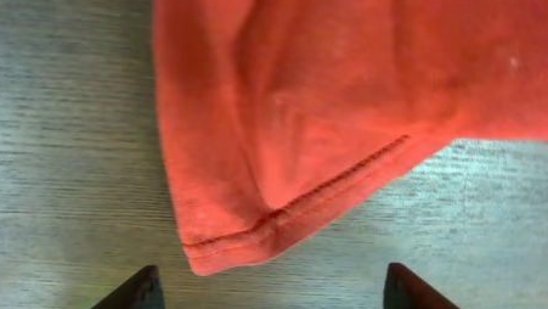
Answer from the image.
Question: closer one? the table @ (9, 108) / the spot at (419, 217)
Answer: The table @ (9, 108)

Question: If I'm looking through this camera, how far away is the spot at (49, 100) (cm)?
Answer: 12.2 centimetres

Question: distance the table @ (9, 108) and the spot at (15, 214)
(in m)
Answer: 0.044 metres

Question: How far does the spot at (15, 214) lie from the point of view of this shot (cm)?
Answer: 14.4 centimetres

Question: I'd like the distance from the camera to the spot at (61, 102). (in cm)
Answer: 12.3 centimetres

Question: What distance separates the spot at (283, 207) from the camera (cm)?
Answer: 14.8 centimetres

